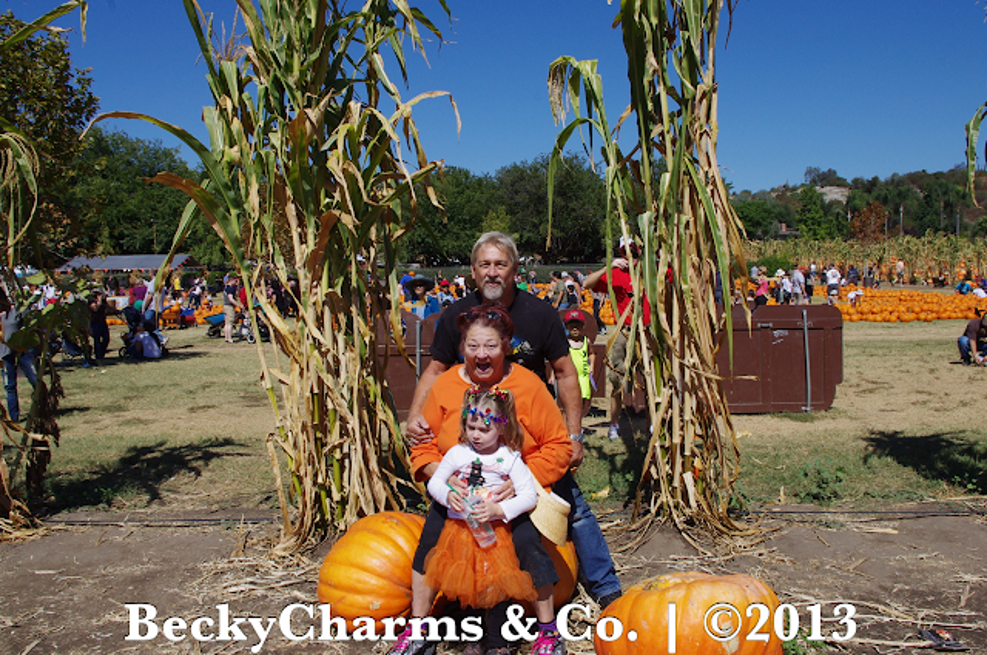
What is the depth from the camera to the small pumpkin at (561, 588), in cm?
310.2
